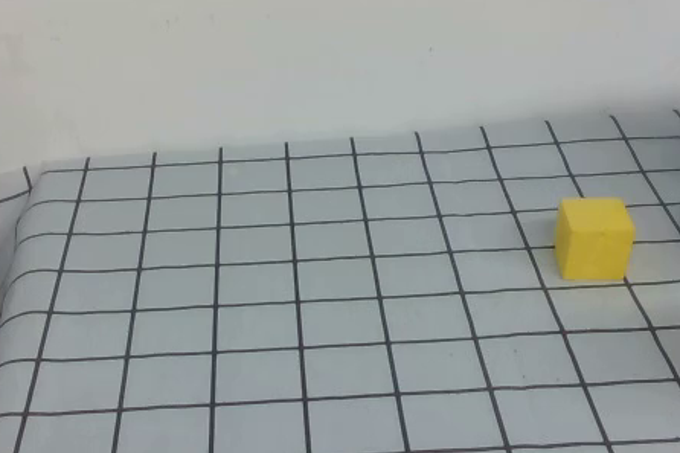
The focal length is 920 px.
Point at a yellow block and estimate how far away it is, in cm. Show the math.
Position in the image: (593, 228)
Edges: (595, 199), (595, 279)
Apparent size = 279 - 199 = 80 px
Actual size: about 5.3 cm
Depth = focal length * actual size / apparent size = 920 * 5.3 / 80 = 61.0 cm
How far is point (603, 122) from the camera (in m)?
0.78
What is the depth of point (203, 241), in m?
0.66
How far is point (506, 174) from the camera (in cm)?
71.7
